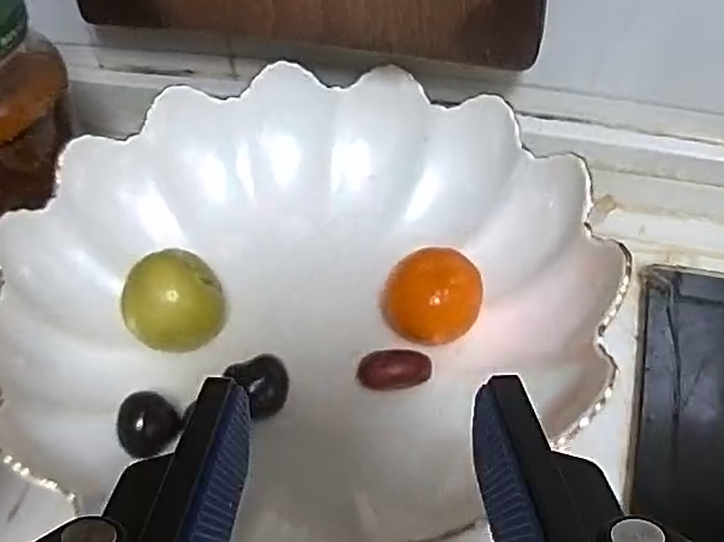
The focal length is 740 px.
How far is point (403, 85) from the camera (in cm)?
39.6
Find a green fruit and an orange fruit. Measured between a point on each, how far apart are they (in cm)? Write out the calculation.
Green fruit: at (172, 305), depth ~ 31.4 cm
Orange fruit: at (433, 295), depth ~ 32.0 cm
Gap in the image plane ~ 11.4 cm
Depth gap = 32.0 - 31.4 = 0.6 cm
Straight-line distance = sqrt(gap in the image plane**2 + depth gap**2) = sqrt(11.4**2 + 0.6**2) = 11.4 cm
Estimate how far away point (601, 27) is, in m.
0.36
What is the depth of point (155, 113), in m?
0.39
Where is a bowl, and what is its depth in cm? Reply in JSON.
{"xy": [300, 186], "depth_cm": 40.7}
